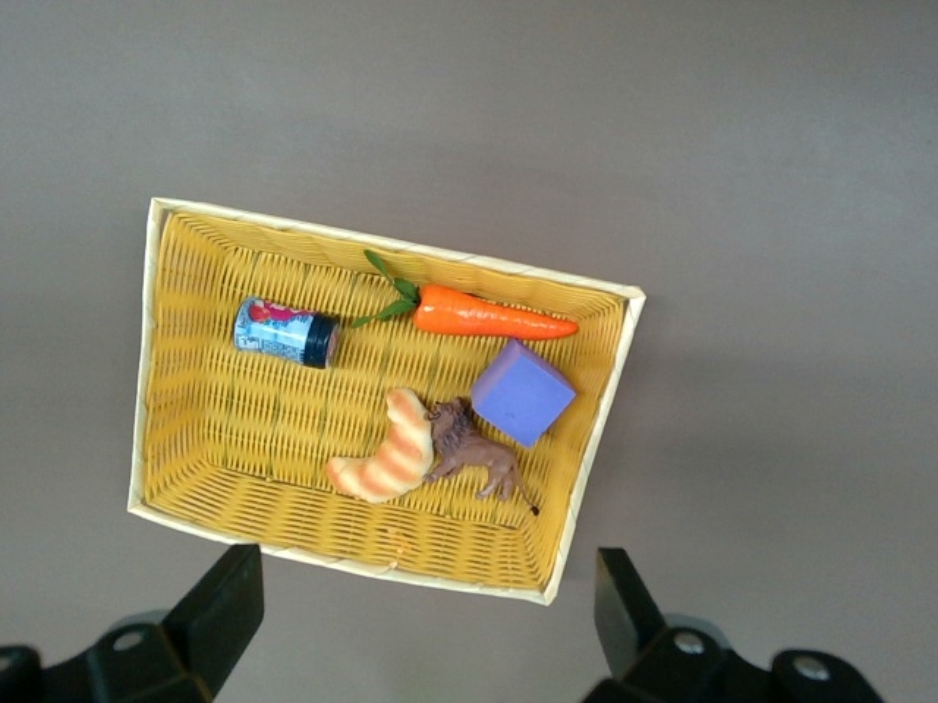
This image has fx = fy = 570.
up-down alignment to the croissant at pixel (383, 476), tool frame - down by 4 inches
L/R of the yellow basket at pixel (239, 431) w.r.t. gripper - left
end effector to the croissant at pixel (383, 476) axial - 14 inches
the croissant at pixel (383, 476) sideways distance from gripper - left by 3 inches
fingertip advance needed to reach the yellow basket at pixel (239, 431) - 15 inches
